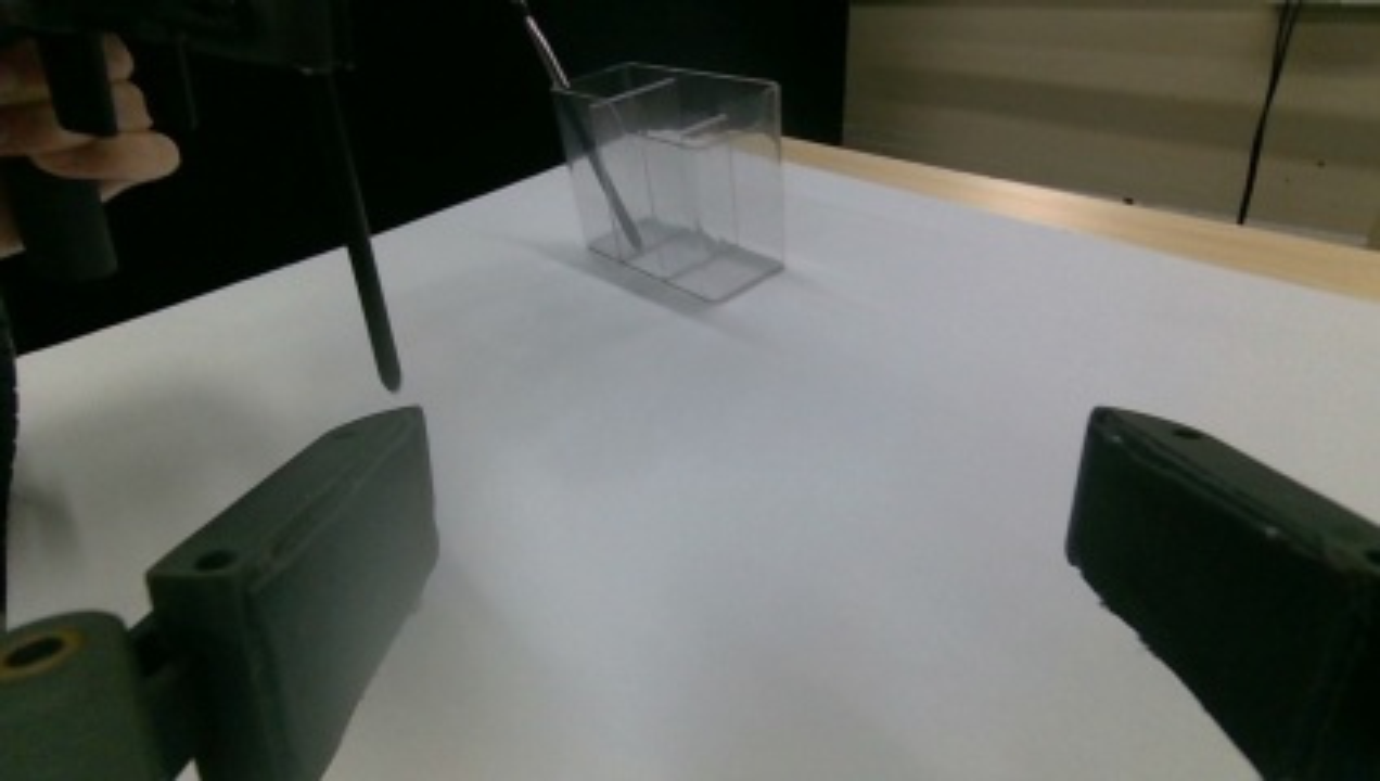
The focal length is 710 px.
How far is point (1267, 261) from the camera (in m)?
0.384
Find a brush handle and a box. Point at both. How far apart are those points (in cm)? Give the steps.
Brush handle: at (359, 245), depth ≈ 22.8 cm
Box: at (685, 170), depth ≈ 34.1 cm
Difference in the image plane ≈ 12.0 cm
Depth difference = 34.1 − 22.8 = 11.3 cm
Total distance = √(difference in the image plane² + depth difference²) = √(12.0² + 11.3²) = 16.5 cm
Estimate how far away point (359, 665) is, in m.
0.072
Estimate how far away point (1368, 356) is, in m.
0.281
